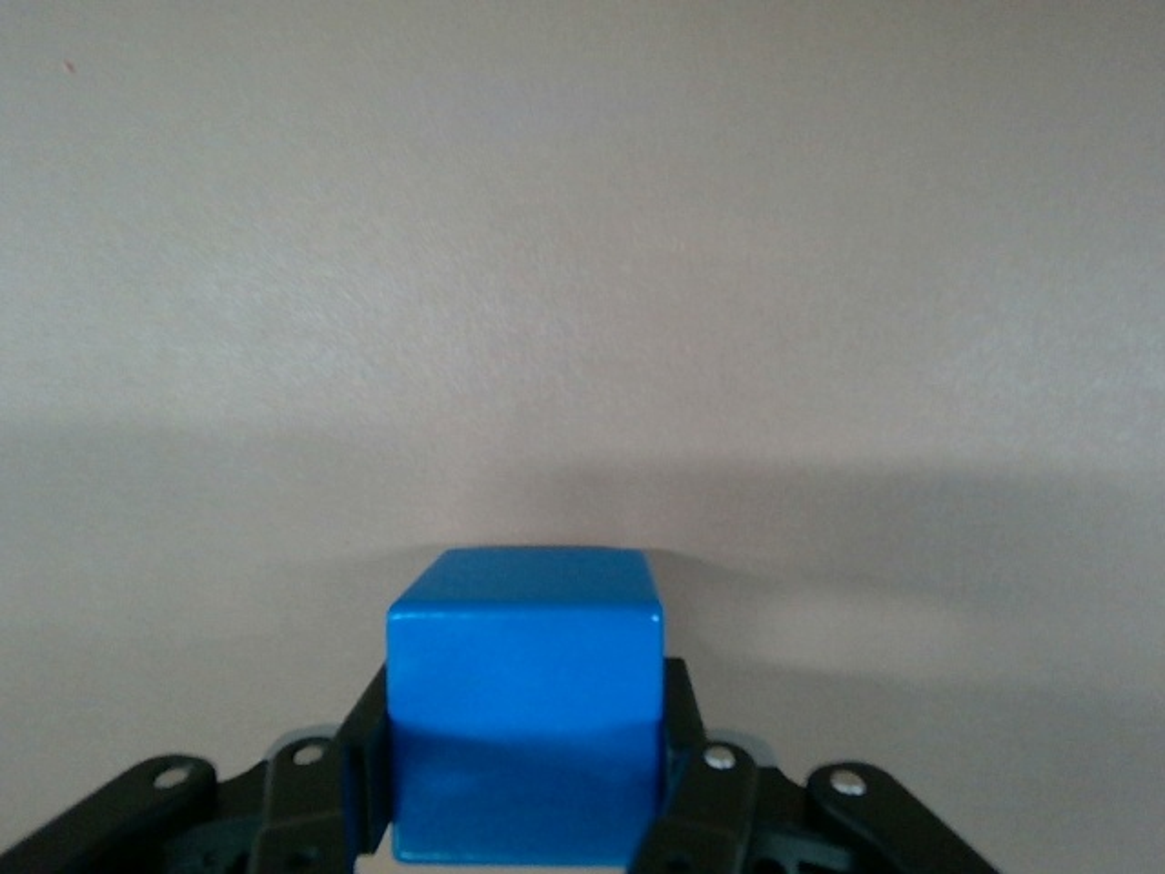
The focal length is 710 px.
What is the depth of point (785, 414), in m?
0.179
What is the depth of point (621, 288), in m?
0.180
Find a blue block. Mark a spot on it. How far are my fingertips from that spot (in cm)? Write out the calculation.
Where the fingertips would meet: pixel (540, 696), depth: about 16.4 cm
Blue block: pixel (523, 647), depth: about 12.6 cm
Ahead = object depth - fingertip depth = 12.6 - 16.4 = -3.8 cm
Right of the fingertips: about -0.1 cm
Down from the fingertips: about -2.3 cm
Straight-line distance = sqrt(ahead^2 + right^2 + down^2) = sqrt((-3.8)^2 + (-0.1)^2 + (-2.3)^2) = 4.4 cm
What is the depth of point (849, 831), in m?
0.096
